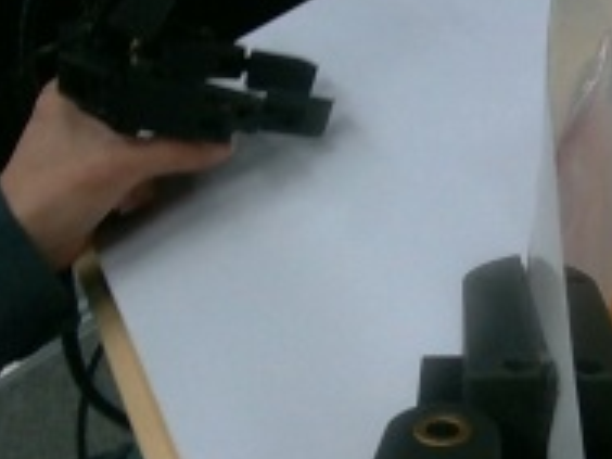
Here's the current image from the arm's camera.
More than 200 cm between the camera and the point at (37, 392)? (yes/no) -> No
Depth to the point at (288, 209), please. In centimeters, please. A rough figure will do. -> That's 41 cm.
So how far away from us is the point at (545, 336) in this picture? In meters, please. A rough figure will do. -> Looks like 0.09 m.
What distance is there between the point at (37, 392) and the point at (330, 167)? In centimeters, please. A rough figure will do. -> Estimated: 119 cm.
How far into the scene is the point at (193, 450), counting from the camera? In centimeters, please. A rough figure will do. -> 32 cm or so.
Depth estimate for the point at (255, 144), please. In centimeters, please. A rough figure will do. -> Approximately 46 cm.
